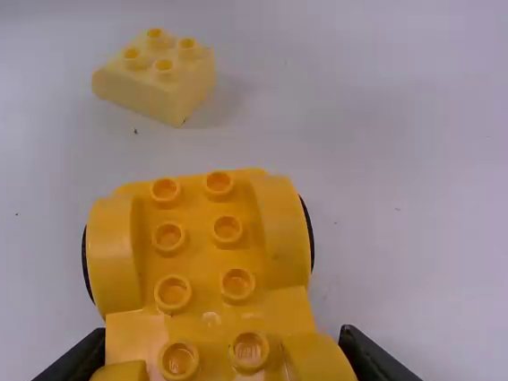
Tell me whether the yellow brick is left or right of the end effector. left
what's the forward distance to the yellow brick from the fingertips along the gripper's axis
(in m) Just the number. 0.08
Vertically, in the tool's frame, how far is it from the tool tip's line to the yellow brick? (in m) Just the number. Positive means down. -0.06
